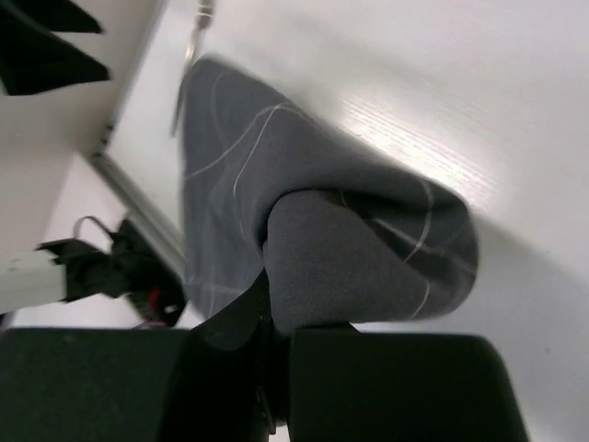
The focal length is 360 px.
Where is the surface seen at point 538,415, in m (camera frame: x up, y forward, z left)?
(-0.172, 0.311, -0.206)

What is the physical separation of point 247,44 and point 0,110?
41.7 centimetres

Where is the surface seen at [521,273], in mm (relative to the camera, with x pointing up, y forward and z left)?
(-49, 319, -195)

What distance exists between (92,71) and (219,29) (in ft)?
0.74

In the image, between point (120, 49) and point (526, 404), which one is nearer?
point (526, 404)

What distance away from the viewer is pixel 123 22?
60.4 centimetres

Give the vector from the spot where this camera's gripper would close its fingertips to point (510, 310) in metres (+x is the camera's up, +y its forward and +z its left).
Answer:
(-0.064, 0.174, -0.193)

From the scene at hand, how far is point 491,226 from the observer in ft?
1.09

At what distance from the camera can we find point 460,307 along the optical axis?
342 millimetres

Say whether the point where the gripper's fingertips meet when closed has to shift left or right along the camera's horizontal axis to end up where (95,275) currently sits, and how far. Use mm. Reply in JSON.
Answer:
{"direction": "left", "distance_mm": 267}

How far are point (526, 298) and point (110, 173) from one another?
0.64 m

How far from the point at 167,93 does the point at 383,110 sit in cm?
35.1

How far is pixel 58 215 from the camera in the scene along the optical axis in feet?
2.31

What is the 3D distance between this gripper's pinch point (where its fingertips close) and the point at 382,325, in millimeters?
266

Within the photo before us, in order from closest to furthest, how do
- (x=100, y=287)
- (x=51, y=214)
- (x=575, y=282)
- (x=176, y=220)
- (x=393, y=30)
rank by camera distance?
(x=575, y=282) < (x=393, y=30) < (x=100, y=287) < (x=176, y=220) < (x=51, y=214)

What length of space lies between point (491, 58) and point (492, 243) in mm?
172

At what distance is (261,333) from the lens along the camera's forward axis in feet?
0.24

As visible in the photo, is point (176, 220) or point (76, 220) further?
point (76, 220)

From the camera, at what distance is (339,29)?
1.354 ft

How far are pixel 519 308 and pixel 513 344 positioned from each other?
0.109 ft

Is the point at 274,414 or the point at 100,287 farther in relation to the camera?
the point at 100,287

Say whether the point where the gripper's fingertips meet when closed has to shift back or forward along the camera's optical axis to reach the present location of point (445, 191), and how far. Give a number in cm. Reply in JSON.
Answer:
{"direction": "forward", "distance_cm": 18.4}

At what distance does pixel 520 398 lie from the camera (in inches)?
12.53

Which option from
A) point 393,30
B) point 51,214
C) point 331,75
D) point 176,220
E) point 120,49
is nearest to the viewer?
point 393,30

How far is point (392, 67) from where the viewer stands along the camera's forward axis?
0.38 metres

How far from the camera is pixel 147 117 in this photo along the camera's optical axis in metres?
0.58

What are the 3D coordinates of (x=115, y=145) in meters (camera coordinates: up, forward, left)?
(0.127, 0.622, 0.325)
